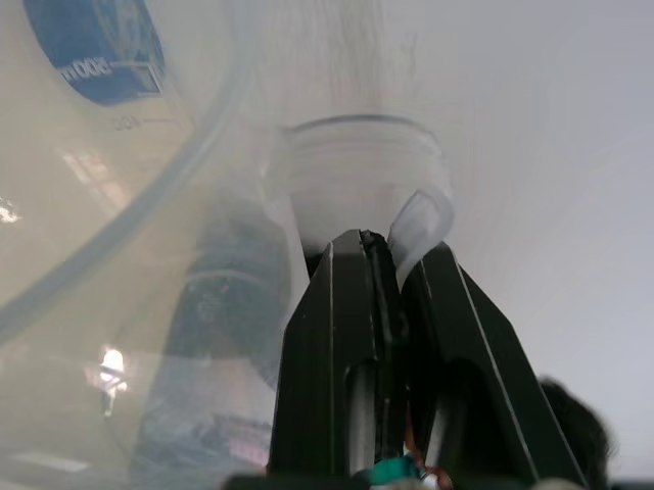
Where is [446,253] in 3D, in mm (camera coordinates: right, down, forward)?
(21, 2, 72)

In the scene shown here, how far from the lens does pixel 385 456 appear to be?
68 millimetres

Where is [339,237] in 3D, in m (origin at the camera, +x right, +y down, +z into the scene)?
(0.002, -0.001, 0.079)

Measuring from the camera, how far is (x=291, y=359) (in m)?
0.061

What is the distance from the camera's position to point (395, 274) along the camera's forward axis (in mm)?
72

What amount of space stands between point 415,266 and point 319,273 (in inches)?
0.66

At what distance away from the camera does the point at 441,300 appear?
63 mm

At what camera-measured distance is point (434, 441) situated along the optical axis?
2.48 inches

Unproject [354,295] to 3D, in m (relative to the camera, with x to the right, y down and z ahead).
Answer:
(0.004, 0.009, 0.066)

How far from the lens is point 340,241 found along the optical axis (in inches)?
3.07

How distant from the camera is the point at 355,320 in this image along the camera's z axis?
0.204ft

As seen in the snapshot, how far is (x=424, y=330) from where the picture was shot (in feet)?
0.202

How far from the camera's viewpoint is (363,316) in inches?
2.47
